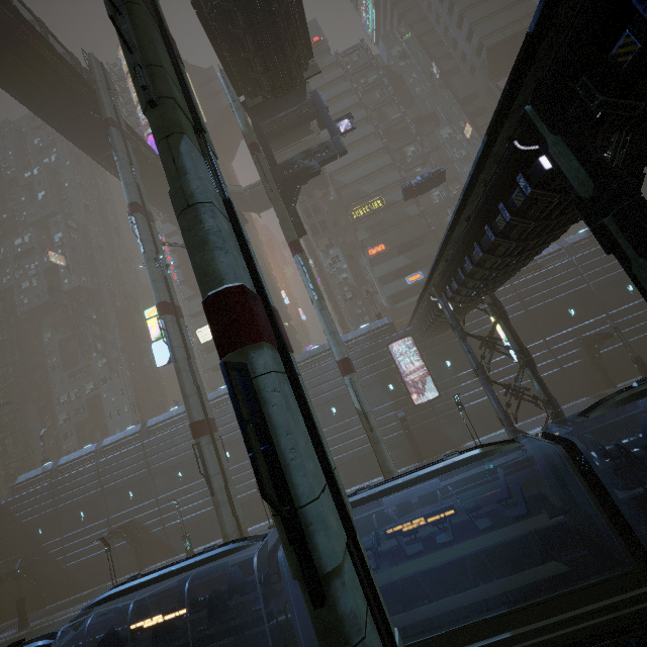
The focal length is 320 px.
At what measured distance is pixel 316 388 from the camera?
3319cm

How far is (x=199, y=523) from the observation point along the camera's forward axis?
33.0 m

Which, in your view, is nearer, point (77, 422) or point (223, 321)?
point (223, 321)

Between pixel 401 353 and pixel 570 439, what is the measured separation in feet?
79.0

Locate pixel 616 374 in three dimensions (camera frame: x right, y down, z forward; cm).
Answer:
(2619, 457, 2895)

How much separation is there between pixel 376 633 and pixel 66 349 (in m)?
70.9

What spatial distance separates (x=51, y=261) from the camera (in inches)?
2068

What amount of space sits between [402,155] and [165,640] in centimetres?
5646

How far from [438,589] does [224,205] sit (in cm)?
1239

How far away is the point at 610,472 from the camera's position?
29.5 ft

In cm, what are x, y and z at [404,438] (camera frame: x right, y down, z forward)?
(776, 1095, 3086)

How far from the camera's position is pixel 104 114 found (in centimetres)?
2800

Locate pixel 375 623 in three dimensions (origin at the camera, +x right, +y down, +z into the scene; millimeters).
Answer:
(828, 4767, 5145)

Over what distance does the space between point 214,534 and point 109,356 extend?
3692 cm

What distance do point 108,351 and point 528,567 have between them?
204 ft

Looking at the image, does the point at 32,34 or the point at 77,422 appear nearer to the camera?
the point at 32,34

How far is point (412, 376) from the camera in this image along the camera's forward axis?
32.0m

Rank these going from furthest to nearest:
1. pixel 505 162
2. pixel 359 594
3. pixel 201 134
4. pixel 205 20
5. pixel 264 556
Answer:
pixel 264 556, pixel 205 20, pixel 505 162, pixel 201 134, pixel 359 594

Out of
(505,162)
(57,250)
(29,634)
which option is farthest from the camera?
(57,250)

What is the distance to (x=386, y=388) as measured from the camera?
32.2 metres

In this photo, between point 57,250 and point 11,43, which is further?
point 57,250

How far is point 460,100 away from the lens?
171 ft

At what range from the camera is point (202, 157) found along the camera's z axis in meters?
7.11
